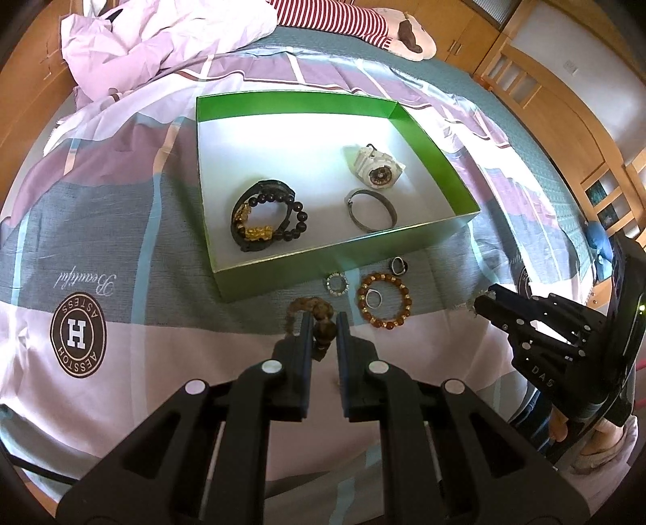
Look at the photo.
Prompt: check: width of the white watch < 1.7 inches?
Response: no

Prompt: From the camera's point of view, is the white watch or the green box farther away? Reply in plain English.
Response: That's the white watch.

